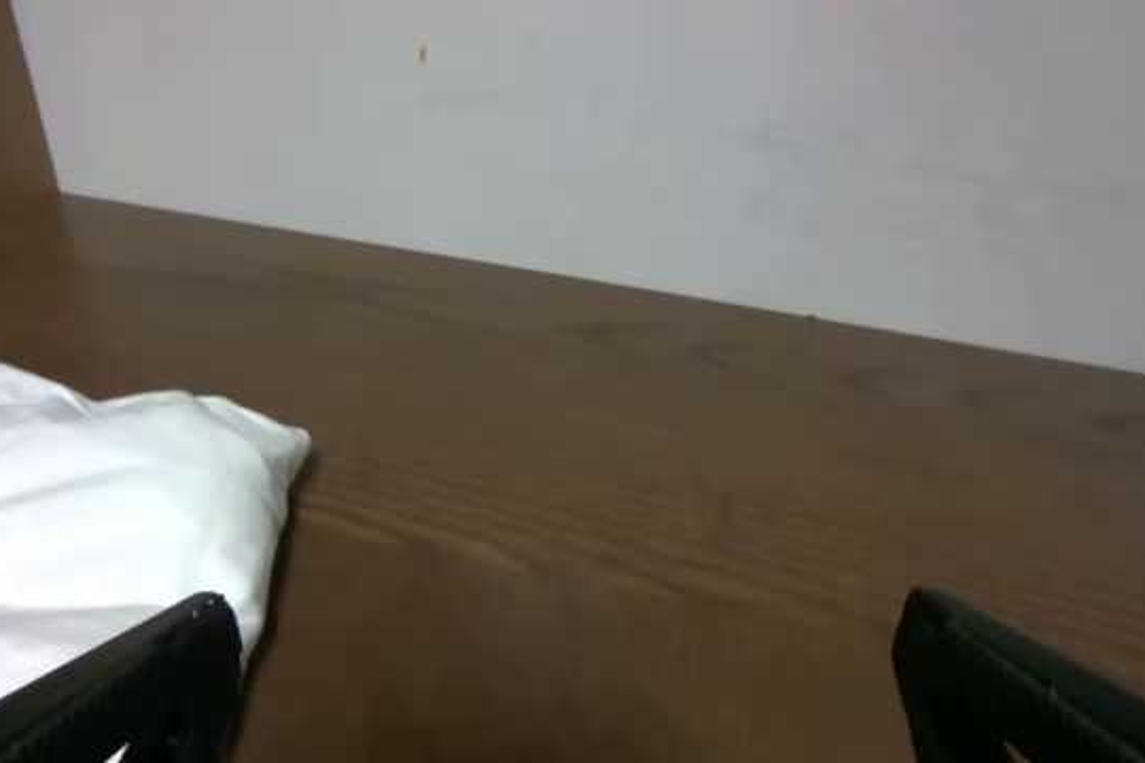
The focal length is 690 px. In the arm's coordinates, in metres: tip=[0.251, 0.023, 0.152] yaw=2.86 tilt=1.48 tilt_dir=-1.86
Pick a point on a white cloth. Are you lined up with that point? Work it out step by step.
White cloth: at (71, 509)
Going straight down, the gripper lands: below the image
Offset right in the image: about -0.163 m
Offset up in the image: about 0.124 m
Image right, in the arm's axes = (cos(yaw), sin(yaw)) = (cos(2.86), sin(2.86)) = (-0.961, 0.278)
Image up, in the arm's axes = (-sin(yaw), cos(yaw)) = (-0.278, -0.961)
Move = offset right * image right + offset up * image up = -0.163 * (-0.961, 0.278) + 0.124 * (-0.278, -0.961) = (0.122, -0.164) m
Target = tip + move = (0.251, 0.023) + (0.122, -0.164) = (0.373, -0.141) m
Length of the move = sqrt(0.122^2 + (-0.164)^2) = 0.204 m
Lined up (within 0.02 m)? 0.204 >= 0.02, so no
